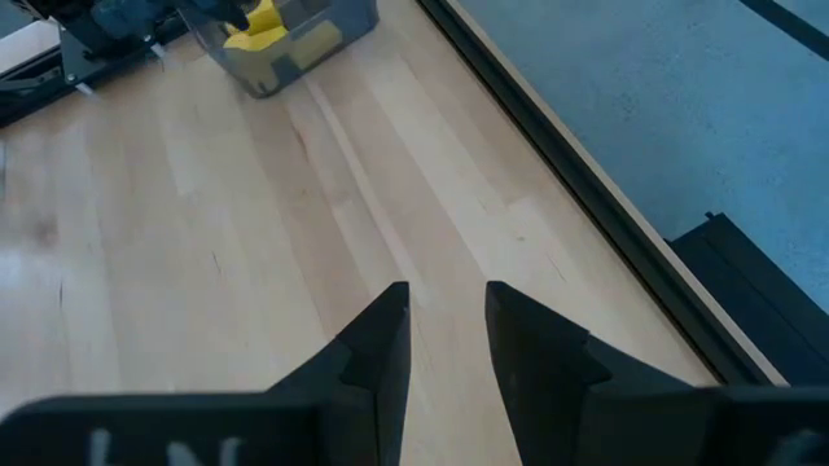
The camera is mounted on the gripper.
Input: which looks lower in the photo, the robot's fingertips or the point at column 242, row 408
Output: The point at column 242, row 408
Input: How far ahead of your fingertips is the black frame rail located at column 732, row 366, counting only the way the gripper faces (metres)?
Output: Approximately 0.138 m
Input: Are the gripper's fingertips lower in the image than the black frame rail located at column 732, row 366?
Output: No
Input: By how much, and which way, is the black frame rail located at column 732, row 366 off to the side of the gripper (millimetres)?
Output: Right: 209 mm
